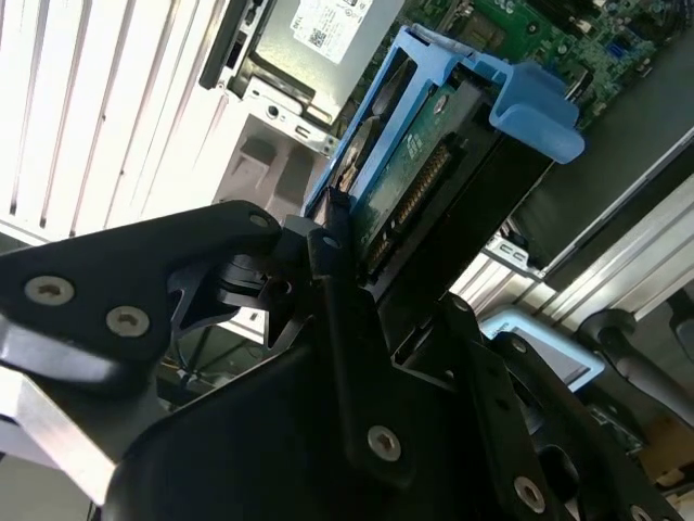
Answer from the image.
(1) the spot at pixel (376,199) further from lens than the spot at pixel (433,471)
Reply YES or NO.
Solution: YES
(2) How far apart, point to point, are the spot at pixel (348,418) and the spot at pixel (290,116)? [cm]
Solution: 29.5 cm
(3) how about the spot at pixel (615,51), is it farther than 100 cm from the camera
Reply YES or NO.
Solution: NO
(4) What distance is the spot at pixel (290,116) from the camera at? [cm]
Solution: 32.6 cm
